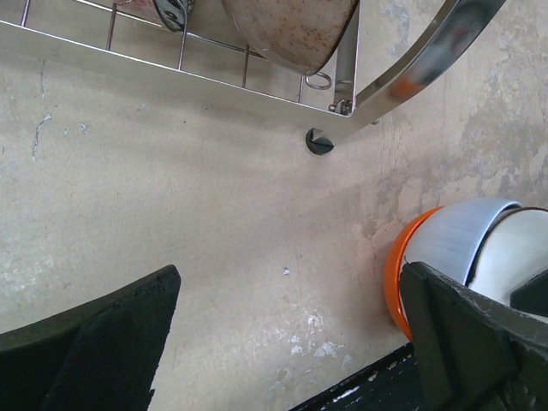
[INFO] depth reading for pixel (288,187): 283 mm.
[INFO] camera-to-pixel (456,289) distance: 108 mm.
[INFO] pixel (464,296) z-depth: 100 mm.
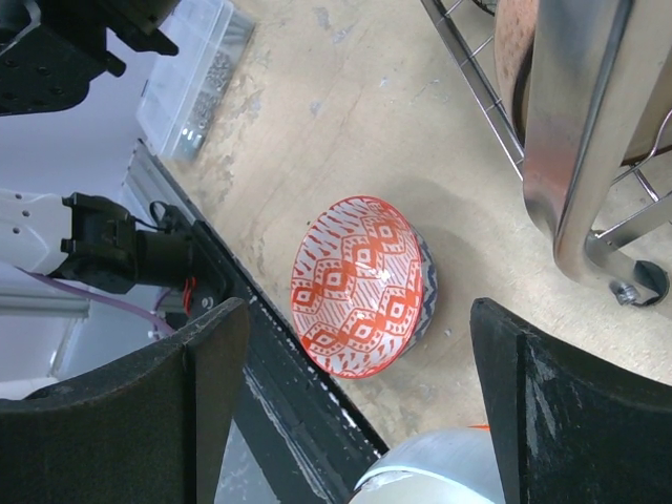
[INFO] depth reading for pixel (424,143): 338 mm.
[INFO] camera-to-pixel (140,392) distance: 80 mm.
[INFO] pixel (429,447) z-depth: 184 mm.
